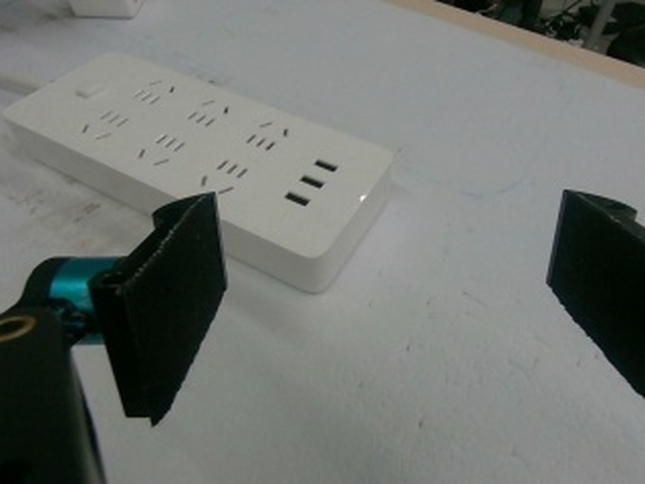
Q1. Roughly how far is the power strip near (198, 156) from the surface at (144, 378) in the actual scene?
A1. about 7 inches

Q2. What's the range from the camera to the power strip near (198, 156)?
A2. about 9 inches

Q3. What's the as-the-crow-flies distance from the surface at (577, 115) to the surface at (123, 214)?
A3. about 12 inches

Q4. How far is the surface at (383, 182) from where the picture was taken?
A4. about 9 inches

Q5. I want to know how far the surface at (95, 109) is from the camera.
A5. about 10 inches

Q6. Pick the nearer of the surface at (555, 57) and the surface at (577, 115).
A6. the surface at (577, 115)

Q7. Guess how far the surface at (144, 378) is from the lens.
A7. about 3 inches

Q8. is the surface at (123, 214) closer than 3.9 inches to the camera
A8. no

